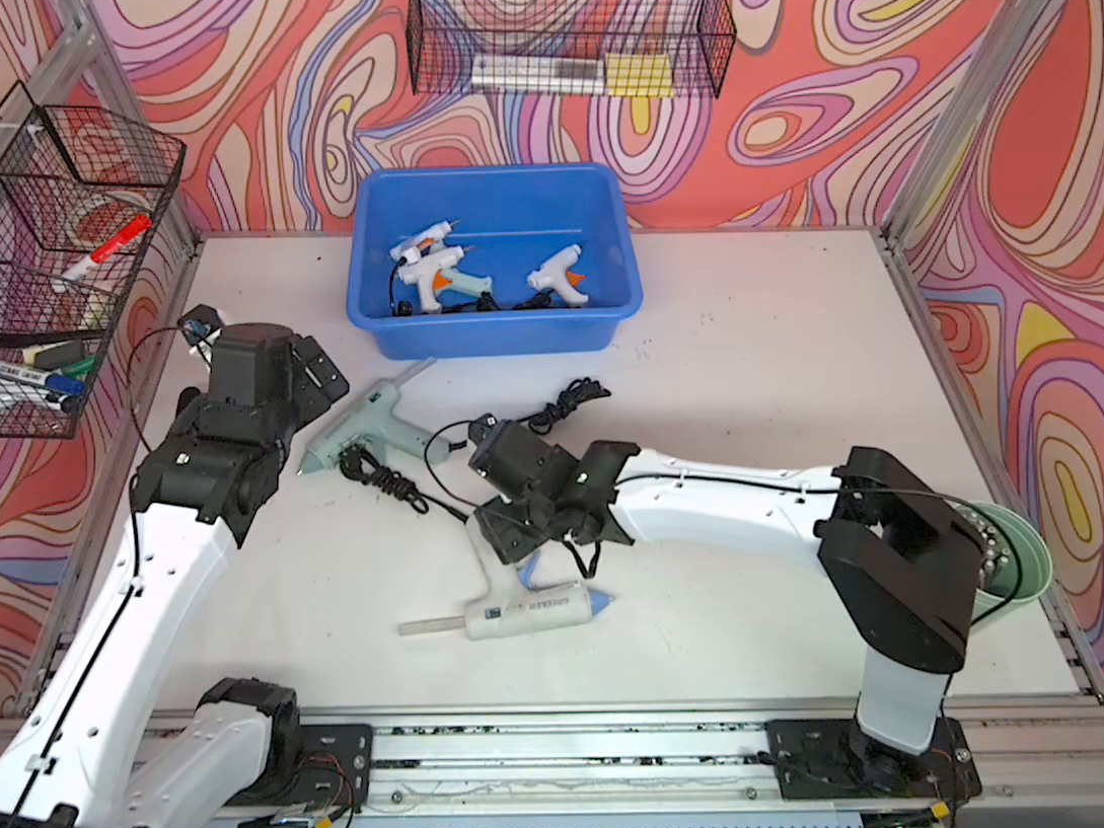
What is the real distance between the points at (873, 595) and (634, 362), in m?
0.62
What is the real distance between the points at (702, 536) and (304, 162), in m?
0.86
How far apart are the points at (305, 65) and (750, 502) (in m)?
0.83
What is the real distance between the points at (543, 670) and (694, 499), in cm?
36.0
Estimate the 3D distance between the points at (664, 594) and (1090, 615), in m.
0.49
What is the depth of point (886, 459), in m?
0.50
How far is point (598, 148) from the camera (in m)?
1.15
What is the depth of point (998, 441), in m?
1.03
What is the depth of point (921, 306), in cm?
119.4
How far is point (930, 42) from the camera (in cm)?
101.1
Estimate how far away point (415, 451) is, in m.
0.95
